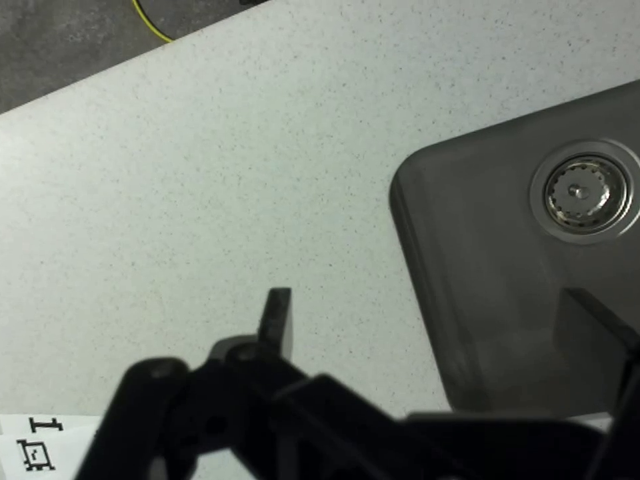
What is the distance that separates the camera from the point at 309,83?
1.334ft

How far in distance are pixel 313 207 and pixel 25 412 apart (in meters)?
0.41

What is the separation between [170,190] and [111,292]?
0.13 meters

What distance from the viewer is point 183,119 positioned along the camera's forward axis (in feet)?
1.43

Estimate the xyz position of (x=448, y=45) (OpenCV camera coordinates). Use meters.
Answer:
(0.100, -0.151, 0.378)

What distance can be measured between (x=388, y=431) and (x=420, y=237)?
470 millimetres

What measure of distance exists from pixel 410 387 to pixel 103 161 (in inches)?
14.01

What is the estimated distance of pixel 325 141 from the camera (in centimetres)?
41.5

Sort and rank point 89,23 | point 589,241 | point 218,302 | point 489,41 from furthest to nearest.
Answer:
point 89,23, point 589,241, point 218,302, point 489,41

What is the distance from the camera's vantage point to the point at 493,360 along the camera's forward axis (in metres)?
0.57

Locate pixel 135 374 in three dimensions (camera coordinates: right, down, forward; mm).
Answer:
(-40, 29, 107)

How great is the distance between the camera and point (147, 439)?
8.8 cm

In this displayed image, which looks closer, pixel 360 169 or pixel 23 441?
pixel 360 169

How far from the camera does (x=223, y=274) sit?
1.515ft

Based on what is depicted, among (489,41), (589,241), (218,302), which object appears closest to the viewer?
(489,41)

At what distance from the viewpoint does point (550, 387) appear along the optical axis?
1.842ft

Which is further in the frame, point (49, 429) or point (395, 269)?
point (49, 429)

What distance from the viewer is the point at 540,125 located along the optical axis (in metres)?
0.52

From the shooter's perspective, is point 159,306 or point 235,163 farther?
point 159,306

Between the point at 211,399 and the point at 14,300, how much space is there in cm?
50.6

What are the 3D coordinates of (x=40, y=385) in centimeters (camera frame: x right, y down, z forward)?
(-30.4, 15.9, 53.7)

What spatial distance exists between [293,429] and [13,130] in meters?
0.50

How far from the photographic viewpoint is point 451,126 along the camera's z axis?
1.283ft
